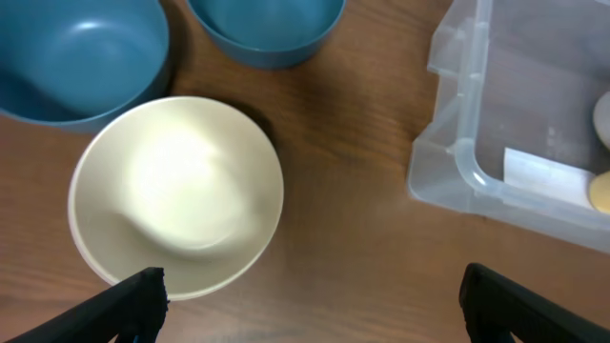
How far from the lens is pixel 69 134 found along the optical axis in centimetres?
31.7

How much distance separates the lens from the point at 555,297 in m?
0.342

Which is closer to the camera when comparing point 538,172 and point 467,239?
point 467,239

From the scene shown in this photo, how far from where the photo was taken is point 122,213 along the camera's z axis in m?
0.286

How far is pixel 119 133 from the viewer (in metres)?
0.267

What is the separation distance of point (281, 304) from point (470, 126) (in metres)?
0.232

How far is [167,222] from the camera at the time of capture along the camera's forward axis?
0.303 meters

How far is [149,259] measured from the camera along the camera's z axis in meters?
0.273

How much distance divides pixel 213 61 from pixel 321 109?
137mm

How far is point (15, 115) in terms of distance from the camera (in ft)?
0.816

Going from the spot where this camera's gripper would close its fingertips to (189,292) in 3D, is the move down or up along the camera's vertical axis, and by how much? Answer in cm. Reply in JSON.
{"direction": "down", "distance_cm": 5.9}

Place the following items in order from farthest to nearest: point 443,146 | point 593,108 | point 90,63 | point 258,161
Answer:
point 593,108, point 90,63, point 258,161, point 443,146

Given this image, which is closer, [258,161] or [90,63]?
[258,161]

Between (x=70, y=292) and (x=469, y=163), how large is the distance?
0.360 meters

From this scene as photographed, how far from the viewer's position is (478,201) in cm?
28.6

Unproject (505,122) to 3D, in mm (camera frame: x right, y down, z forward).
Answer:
(252, -64, 390)

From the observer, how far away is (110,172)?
27.4 cm

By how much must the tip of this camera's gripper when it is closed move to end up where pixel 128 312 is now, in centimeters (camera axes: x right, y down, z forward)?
(-4.3, 0.1, -2.0)

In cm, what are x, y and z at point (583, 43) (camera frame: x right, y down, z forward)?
(34.9, -16.3, 38.6)

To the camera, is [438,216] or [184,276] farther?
[438,216]

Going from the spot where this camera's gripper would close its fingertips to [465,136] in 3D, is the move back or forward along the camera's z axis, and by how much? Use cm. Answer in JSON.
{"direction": "forward", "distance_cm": 12.7}

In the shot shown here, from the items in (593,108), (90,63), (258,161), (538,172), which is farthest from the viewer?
(593,108)

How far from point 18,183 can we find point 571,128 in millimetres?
639

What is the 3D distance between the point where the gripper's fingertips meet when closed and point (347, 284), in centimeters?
24.0

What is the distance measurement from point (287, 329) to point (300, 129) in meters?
0.209

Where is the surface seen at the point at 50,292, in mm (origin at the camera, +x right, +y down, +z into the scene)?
(-235, 110, 280)

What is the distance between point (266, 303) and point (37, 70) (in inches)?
13.23
